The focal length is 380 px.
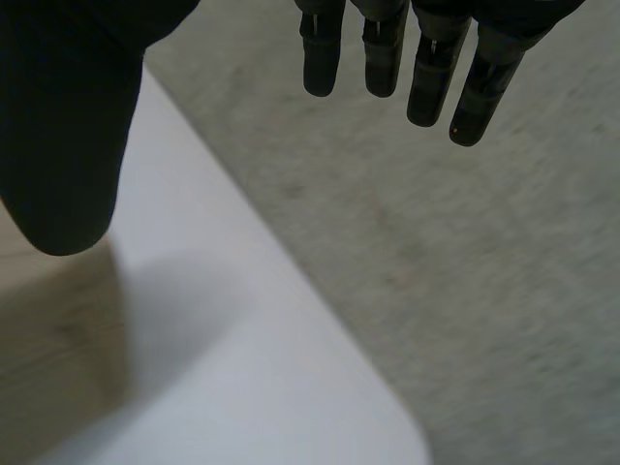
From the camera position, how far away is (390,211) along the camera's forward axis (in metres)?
0.566

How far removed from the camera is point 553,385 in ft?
1.795

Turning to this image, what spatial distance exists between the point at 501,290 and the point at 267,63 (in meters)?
0.479

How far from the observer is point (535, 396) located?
0.557m

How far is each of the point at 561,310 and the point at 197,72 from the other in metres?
0.648

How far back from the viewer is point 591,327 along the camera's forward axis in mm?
523

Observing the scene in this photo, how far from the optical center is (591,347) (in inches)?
20.73

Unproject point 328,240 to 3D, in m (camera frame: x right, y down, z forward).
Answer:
(0.035, 0.018, 0.597)

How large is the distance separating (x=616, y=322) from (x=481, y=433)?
0.253 meters

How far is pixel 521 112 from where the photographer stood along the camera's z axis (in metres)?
0.502

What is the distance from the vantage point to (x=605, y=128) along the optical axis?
1.579ft

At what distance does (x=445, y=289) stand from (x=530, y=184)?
0.186 m

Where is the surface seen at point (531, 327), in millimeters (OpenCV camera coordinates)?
(322, 141, 543)

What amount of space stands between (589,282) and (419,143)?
29.7 centimetres

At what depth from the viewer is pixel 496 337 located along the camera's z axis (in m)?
0.557

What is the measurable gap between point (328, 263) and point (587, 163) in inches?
14.82

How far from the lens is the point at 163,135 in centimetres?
55.5

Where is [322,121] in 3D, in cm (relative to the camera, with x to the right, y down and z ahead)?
(2.3, -16.1, 57.0)
